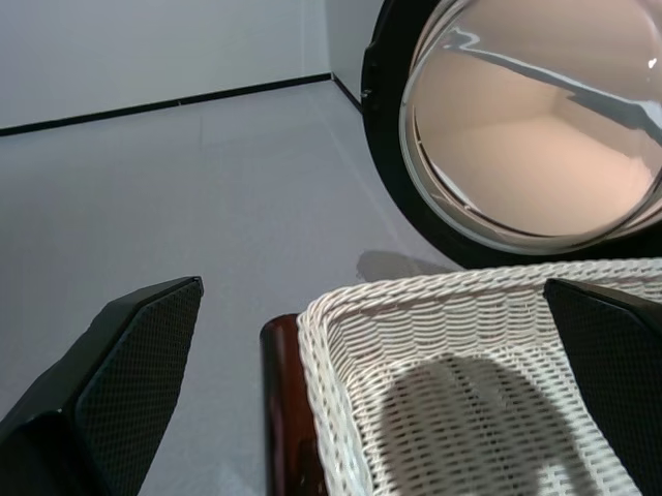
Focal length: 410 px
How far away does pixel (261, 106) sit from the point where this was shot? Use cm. 160.8 cm
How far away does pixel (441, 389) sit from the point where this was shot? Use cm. 27.8 cm
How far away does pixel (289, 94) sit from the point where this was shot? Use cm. 169.3 cm
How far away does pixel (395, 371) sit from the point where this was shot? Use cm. 28.3 cm
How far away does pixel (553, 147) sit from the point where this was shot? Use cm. 37.3 cm
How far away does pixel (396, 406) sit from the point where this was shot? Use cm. 26.8 cm
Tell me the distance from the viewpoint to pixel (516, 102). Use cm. 38.2 cm
